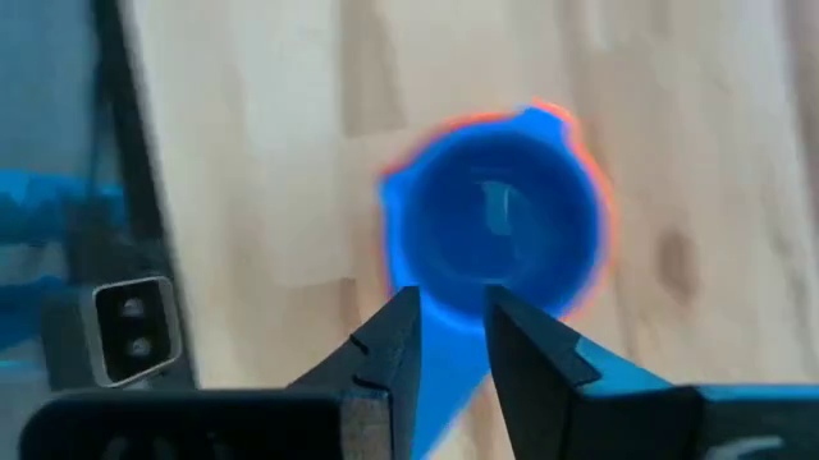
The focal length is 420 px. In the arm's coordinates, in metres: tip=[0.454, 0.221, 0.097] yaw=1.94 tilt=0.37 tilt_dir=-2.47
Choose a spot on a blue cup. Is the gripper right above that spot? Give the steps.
Blue cup: at (493, 199)
Going straight down, the gripper lands at: (461, 277)
Gap right in the image ~ 0.012 m
Gap up in the image ~ 0.031 m
Image right, in the arm's axes = (cos(yaw), sin(yaw)) = (cos(1.94), sin(1.94)) = (-0.361, 0.933)
Image up, in the arm's axes = (-sin(yaw), cos(yaw)) = (-0.933, -0.361)
Move = gap right * image right + gap up * image up = 0.012 * (-0.361, 0.933) + 0.031 * (-0.933, -0.361) = (-0.033, 0.000) m
Target = tip + move = (0.454, 0.221) + (-0.033, 0.000) = (0.421, 0.221) m
Length of the move = sqrt((-0.033)**2 + 0.000**2) = 0.033 m
Lined up (within 0.02 m)? 0.033 >= 0.02, so no
